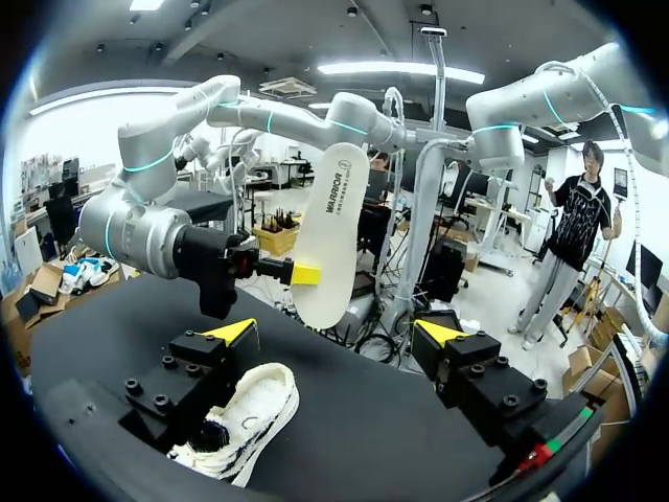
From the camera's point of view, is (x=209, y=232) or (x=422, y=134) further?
(x=422, y=134)

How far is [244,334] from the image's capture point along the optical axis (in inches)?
3.52

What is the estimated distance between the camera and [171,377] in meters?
0.047

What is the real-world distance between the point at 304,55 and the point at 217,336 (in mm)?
5259

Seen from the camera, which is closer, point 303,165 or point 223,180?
point 223,180

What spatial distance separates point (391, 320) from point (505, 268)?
2.595 meters

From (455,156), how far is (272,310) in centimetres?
88.3

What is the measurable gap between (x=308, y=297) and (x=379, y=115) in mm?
600

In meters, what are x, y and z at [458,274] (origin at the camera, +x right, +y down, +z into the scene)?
(0.794, 0.191, 1.281)

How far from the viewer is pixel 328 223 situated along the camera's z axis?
0.922 ft

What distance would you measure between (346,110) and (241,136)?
3.382 ft

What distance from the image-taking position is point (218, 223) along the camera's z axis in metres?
1.366

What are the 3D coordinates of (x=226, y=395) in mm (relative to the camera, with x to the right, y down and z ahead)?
(-44, 60, 64)

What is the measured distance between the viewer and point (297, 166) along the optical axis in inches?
256.92

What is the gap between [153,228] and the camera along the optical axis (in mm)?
205

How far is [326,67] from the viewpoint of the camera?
2735 mm

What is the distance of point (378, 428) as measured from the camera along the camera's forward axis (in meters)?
0.225

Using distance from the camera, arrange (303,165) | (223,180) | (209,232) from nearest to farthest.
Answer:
(209,232) → (223,180) → (303,165)

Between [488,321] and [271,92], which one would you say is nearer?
[488,321]

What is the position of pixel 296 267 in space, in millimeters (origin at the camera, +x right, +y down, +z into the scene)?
(-48, 26, 260)

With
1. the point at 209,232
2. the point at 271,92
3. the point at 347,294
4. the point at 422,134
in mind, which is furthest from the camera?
the point at 271,92

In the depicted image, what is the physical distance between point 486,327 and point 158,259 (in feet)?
6.891

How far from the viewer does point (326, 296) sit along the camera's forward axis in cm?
28.6
